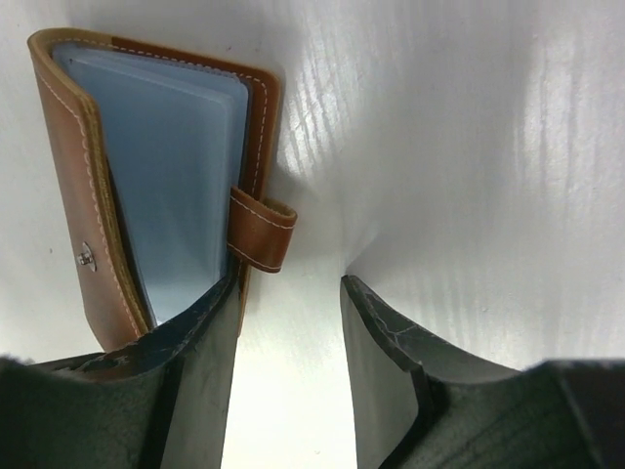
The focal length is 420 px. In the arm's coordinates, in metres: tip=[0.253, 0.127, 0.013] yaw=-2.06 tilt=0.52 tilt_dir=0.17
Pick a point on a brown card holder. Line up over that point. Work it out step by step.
Brown card holder: pixel (263, 219)
Spot straight below the gripper: (296, 271)
Offset right in the picture ≈ -0.005 m
Offset up in the picture ≈ 0.029 m
Picture right, in the arm's axes = (cos(yaw), sin(yaw)) = (cos(-2.06), sin(-2.06)) = (-0.470, -0.883)
Picture up, in the arm's axes = (-sin(yaw), cos(yaw)) = (0.883, -0.470)
Move = offset right × picture right + offset up × picture up = -0.005 × (-0.470, -0.883) + 0.029 × (0.883, -0.470) = (0.028, -0.009) m
Target = tip + move = (0.253, 0.127) + (0.028, -0.009) = (0.281, 0.118) m
Length of the move = √(0.028² + (-0.009)²) = 0.029 m
Lined up before moving (within 0.02 m)? 0.029 ≥ 0.02, so no
